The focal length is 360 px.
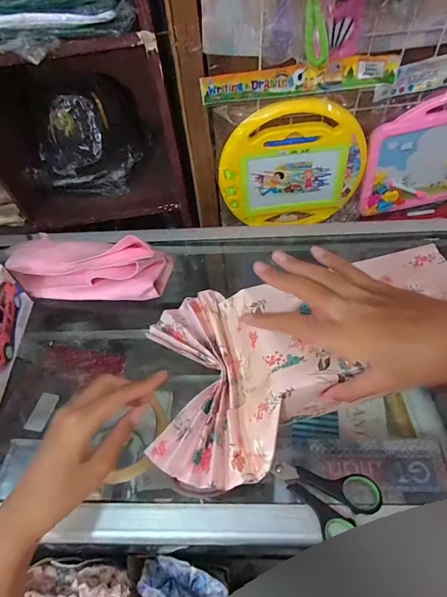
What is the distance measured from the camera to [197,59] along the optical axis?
1.813 ft

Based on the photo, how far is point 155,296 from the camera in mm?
465

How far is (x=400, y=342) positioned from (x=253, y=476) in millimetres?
170

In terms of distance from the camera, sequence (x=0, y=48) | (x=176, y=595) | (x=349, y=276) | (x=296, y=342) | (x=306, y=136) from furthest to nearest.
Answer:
(x=176, y=595), (x=306, y=136), (x=0, y=48), (x=296, y=342), (x=349, y=276)

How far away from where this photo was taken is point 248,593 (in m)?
0.500

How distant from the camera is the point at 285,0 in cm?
48.2

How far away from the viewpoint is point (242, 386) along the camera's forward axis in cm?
35.2

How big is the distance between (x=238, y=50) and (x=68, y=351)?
0.598 meters

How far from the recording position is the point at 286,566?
1.657 feet

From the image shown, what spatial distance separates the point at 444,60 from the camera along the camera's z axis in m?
0.578

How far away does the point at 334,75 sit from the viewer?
0.574 metres

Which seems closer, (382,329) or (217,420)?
(382,329)

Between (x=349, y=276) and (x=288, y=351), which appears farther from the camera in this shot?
(x=288, y=351)

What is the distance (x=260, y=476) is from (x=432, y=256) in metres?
0.265

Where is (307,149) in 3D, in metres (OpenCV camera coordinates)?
(0.155, -0.275, 0.663)

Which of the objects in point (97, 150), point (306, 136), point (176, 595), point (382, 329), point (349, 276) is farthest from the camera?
point (176, 595)

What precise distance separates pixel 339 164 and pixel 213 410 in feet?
1.833

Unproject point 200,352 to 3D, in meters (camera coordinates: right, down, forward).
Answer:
(-0.024, 0.056, 0.376)

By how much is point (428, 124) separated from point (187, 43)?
45.7 cm

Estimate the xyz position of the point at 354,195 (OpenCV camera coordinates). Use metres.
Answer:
(0.277, -0.217, 0.759)

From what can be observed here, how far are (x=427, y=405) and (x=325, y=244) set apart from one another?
0.915ft

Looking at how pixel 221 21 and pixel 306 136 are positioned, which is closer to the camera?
pixel 221 21

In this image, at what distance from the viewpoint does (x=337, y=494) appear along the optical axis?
12.57 inches
